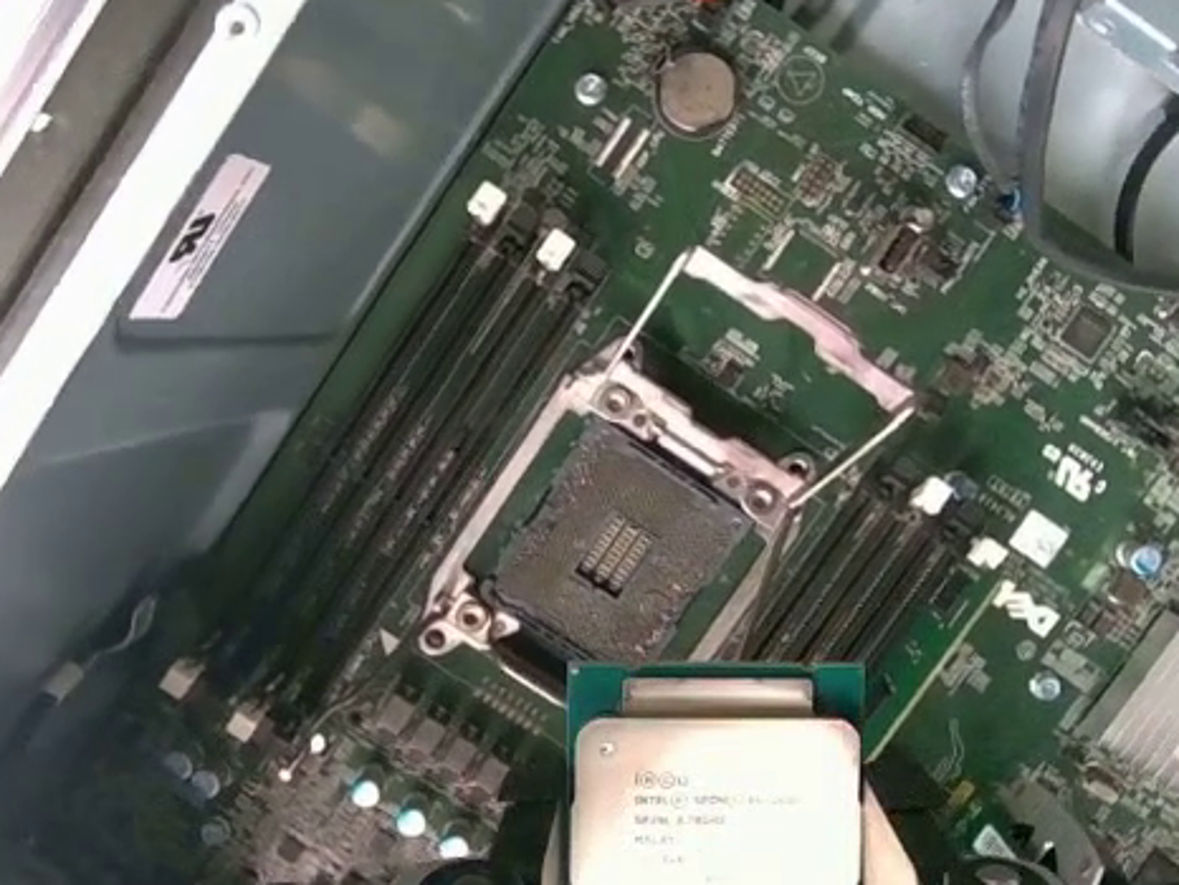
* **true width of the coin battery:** 2.0 cm
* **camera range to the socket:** 27.4 cm
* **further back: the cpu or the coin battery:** the coin battery
